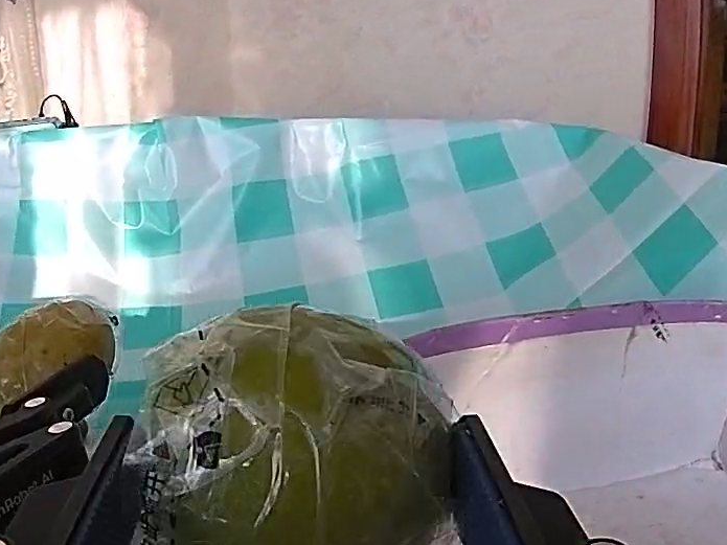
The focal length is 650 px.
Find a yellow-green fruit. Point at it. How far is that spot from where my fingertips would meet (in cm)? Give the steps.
Where the fingertips would meet: pixel (301, 449), depth ≈ 12.9 cm
Yellow-green fruit: pixel (305, 494), depth ≈ 9.2 cm
Forward = object depth - fingertip depth = 9.2 - 12.9 = -3.7 cm
Right of the fingertips ≈ 0.0 cm
Down from the fingertips ≈ -0.4 cm
Total distance = √(forward² + right² + down²) = √((-3.7)² + 0.0² + (-0.4)²) = 3.7 cm
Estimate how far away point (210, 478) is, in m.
0.094
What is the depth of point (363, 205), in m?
0.616
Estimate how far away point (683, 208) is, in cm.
42.2
